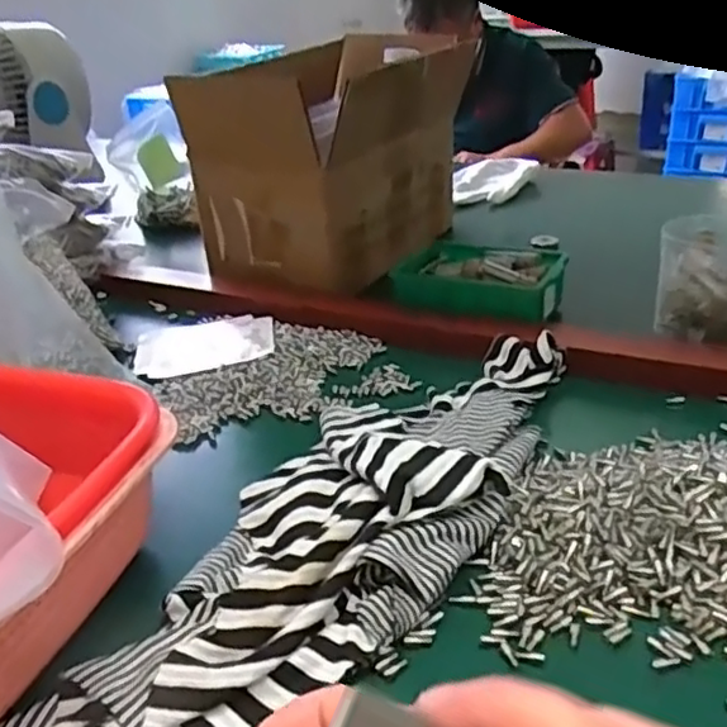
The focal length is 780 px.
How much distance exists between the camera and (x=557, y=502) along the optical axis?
451 millimetres

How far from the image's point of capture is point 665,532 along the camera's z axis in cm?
42.3

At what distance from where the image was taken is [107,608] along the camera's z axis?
0.416 meters

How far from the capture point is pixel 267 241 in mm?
782

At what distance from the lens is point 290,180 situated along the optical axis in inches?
29.03

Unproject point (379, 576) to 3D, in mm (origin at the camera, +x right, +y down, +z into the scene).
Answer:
(8, 113, 410)

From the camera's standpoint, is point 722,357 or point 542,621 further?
point 722,357

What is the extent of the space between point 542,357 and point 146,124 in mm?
706

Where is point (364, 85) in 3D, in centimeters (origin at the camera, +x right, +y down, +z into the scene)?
(0.1, -24.9, 69.5)

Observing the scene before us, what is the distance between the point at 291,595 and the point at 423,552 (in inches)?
2.83

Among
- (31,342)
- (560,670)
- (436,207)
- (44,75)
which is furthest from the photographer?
(44,75)

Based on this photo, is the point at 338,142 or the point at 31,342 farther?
the point at 338,142

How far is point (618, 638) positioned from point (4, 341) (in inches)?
16.52

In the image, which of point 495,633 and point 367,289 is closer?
point 495,633

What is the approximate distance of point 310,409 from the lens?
1.952ft

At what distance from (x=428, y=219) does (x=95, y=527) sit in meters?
0.616

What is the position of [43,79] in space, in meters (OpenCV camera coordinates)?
(-0.451, -0.401, 1.094)

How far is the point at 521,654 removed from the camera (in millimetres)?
373

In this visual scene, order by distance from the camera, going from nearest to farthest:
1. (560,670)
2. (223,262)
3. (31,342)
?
(560,670) < (31,342) < (223,262)

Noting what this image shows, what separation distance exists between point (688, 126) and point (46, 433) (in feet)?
8.691

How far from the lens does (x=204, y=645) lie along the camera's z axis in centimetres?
37.9

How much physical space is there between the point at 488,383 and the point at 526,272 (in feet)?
0.546

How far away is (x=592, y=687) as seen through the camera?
356 mm
